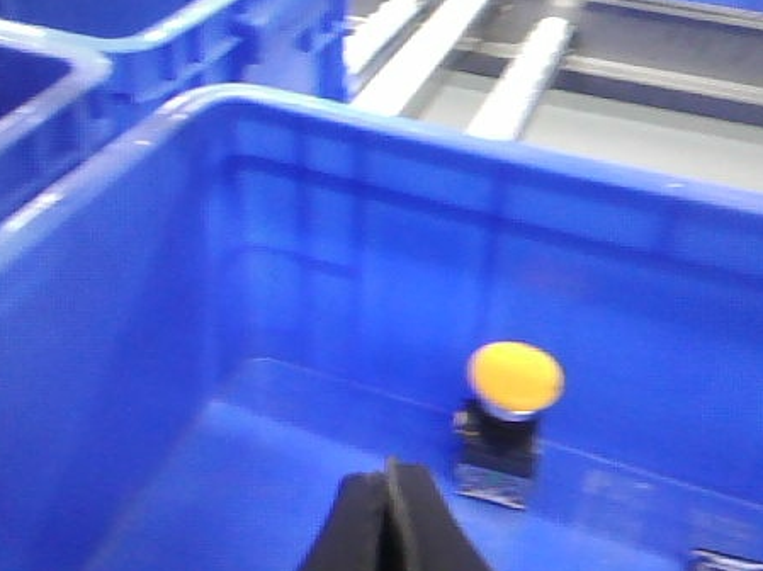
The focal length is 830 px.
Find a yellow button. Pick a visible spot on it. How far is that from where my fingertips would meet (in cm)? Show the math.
Where the fingertips would meet: pixel (391, 533), depth ≈ 11.7 cm
Yellow button: pixel (517, 378), depth ≈ 35.6 cm
Forward = object depth - fingertip depth = 35.6 - 11.7 = 23.9 cm
Right of the fingertips ≈ 6.0 cm
Down from the fingertips ≈ 0.0 cm
Total distance = √(forward² + right² + down²) = √(23.9² + 6.0² + 0.0²) = 24.6 cm
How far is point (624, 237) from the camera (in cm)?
34.1
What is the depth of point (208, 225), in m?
0.39
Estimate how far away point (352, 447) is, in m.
0.42
